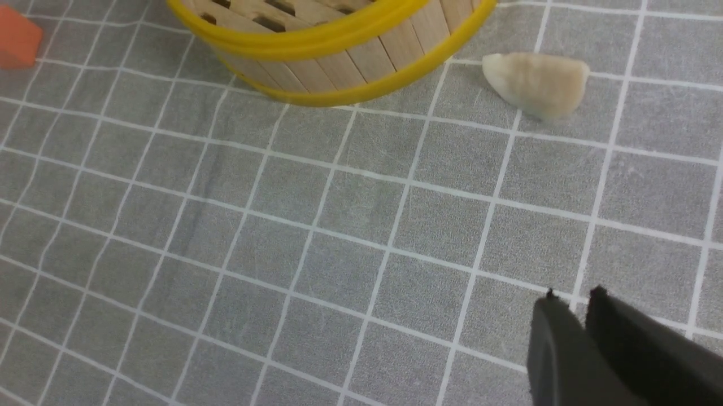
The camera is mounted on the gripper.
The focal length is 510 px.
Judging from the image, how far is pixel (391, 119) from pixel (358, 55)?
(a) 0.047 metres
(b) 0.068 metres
(a)
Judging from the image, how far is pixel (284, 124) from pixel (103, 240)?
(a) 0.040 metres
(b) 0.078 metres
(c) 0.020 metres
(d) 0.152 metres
(d)
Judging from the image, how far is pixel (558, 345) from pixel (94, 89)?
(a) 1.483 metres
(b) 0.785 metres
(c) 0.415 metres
(c)
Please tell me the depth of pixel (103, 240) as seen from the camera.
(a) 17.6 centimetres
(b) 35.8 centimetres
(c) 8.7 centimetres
(b)
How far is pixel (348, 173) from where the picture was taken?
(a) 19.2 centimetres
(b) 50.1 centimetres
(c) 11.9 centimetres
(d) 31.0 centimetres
(d)
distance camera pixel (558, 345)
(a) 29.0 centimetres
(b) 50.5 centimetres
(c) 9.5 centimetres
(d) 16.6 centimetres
(c)
